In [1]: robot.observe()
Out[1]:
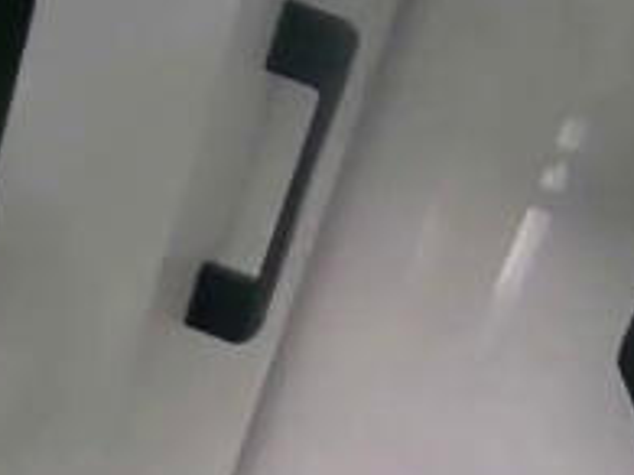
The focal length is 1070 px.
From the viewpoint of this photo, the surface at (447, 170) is 53 cm away.
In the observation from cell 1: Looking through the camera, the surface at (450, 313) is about 53 cm away.
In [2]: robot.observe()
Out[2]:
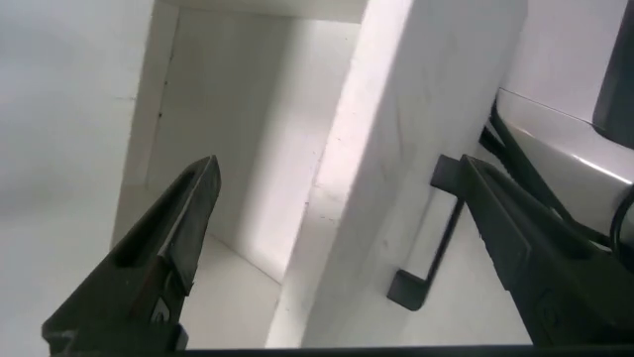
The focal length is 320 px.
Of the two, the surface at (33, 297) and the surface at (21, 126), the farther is the surface at (33, 297).
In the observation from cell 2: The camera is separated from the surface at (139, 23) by 19 cm.
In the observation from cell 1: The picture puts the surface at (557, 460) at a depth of 52 cm.
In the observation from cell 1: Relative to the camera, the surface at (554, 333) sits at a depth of 52 cm.
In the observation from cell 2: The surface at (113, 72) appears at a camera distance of 18 cm.
